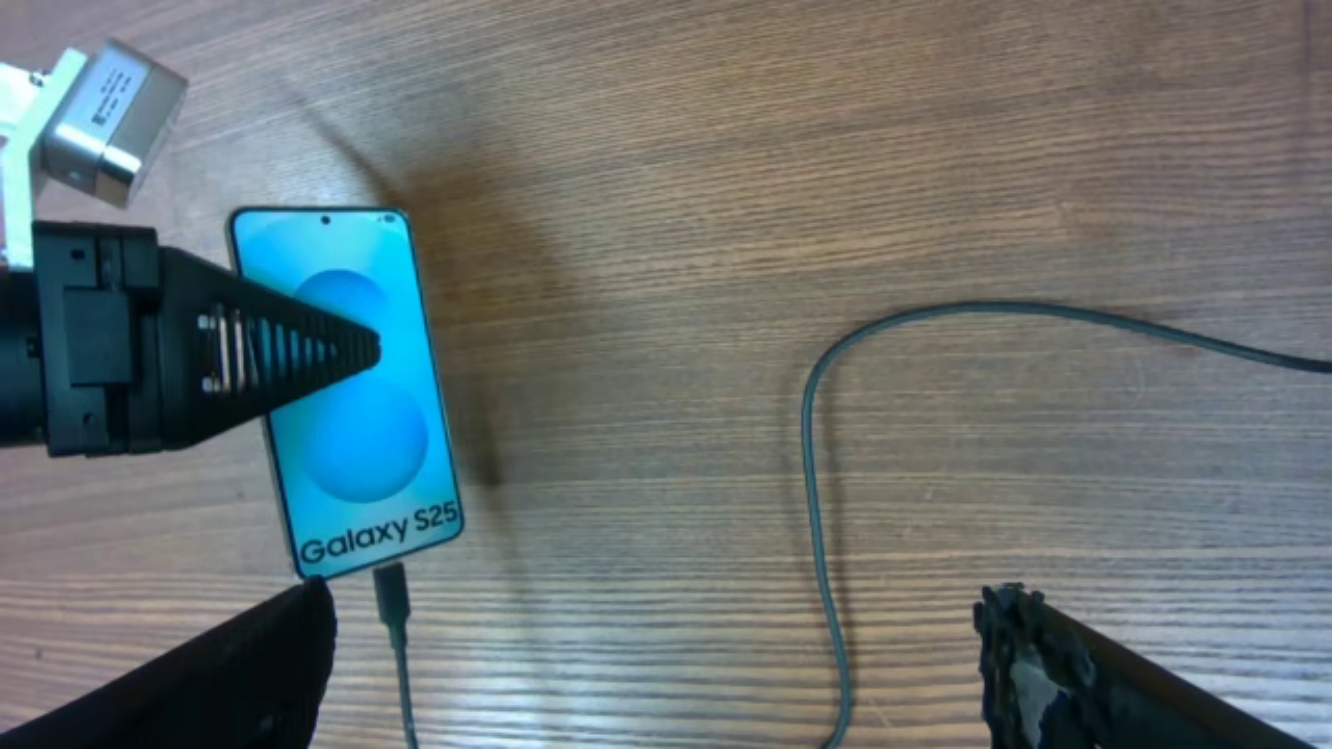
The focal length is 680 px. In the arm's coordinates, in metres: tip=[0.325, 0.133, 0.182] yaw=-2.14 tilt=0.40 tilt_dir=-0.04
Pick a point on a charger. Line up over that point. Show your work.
Charger: pixel (810, 450)
Where the gripper would land: (758, 420)
Offset right in the image ≈ 0.021 m
Offset up in the image ≈ -0.012 m
Image right, in the arm's axes = (cos(yaw), sin(yaw)) = (cos(-2.14), sin(-2.14)) = (-0.539, -0.842)
Image up, in the arm's axes = (-sin(yaw), cos(yaw)) = (0.842, -0.539)
Move = offset right × image right + offset up × image up = 0.021 × (-0.539, -0.842) + (-0.012) × (0.842, -0.539) = (-0.021, -0.011) m
New position = tip + move = (0.325, 0.133) + (-0.021, -0.011) = (0.304, 0.122) m
Distance to move = √((-0.021)² + (-0.011)²) = 0.024 m
Lined up already (within 0.02 m)? 0.024 ≥ 0.02, so no
